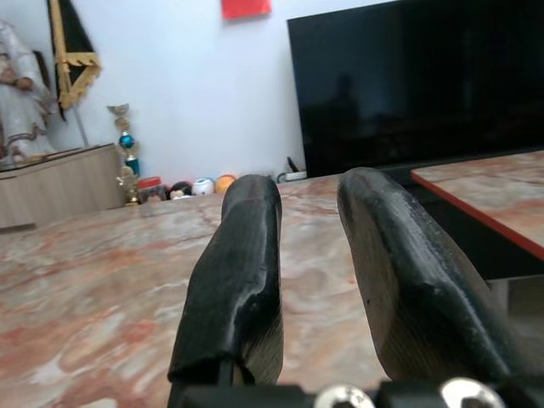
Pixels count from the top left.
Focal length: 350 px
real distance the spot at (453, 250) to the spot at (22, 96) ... 63.8 inches
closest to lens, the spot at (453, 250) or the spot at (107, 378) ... The spot at (453, 250)
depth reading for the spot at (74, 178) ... 48.5 inches
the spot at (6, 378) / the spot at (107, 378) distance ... 4.9 inches
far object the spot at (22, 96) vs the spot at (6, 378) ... The spot at (22, 96)
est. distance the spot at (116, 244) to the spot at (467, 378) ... 29.4 inches
